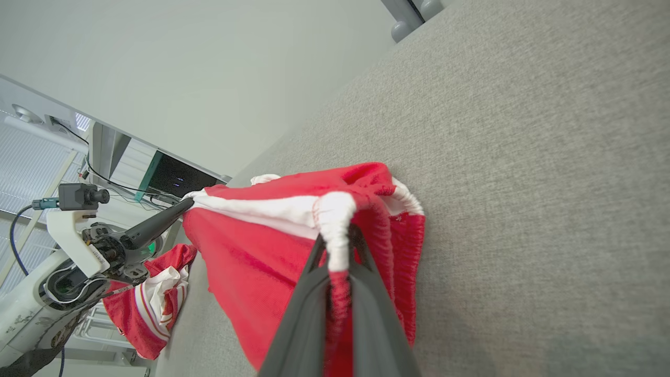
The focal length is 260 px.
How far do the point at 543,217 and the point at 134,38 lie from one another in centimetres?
88.1

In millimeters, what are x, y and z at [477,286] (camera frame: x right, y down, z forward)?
(64, 34, 115)

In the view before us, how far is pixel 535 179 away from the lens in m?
0.113

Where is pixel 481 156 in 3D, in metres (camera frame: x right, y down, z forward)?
(0.078, -0.029, 0.137)

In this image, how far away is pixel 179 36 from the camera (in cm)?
59.9

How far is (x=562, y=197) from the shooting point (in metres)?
0.103

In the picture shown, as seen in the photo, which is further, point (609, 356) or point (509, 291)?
point (509, 291)

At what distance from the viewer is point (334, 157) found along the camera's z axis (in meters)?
0.247

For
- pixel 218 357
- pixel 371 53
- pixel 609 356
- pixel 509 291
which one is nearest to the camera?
pixel 609 356

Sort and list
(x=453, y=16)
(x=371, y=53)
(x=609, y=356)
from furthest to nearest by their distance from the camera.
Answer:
(x=371, y=53), (x=453, y=16), (x=609, y=356)

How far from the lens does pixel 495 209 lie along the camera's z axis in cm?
12.1

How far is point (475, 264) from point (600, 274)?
43 mm

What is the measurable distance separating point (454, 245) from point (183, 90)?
880 millimetres

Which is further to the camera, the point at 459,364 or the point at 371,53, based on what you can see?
the point at 371,53

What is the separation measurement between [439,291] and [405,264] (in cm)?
2.0

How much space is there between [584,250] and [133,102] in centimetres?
109.1

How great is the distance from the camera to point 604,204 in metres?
0.093

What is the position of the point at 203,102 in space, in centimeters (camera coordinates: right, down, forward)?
(-40.2, -32.9, 78.2)

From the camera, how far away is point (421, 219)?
14.0cm

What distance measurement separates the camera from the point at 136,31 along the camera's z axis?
1.962 ft

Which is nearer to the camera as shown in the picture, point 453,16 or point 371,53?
point 453,16

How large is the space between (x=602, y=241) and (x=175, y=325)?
541 millimetres

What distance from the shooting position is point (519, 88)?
137 mm
